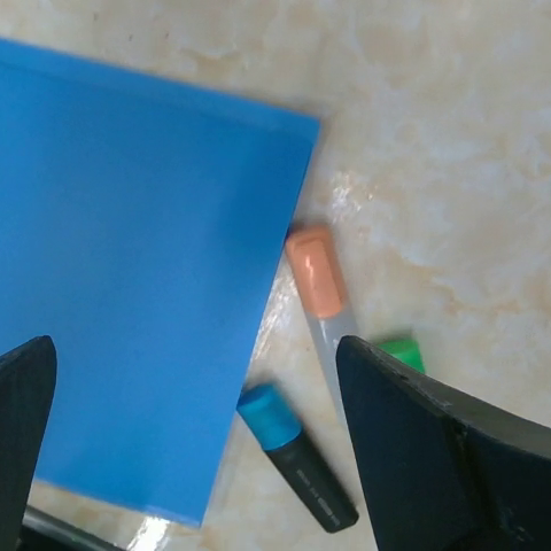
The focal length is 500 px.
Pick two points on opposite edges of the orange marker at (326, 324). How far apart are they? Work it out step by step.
Real size ≈ 2.3 cm
Edges: (312, 329), (352, 316)
Size in pixels = √((352 - 312)² + (329 - 316)²) = 42 px
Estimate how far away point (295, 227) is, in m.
0.258
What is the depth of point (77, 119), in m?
0.253
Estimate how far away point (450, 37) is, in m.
0.225
